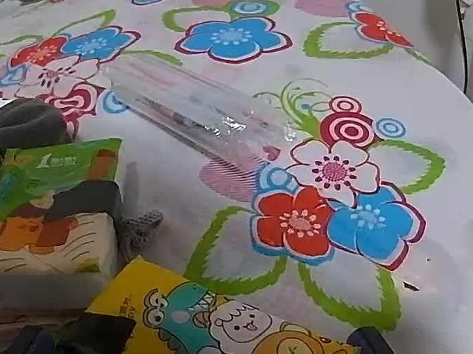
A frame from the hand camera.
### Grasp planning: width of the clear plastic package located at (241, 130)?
31 mm.

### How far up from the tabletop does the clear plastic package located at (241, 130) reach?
28 mm.

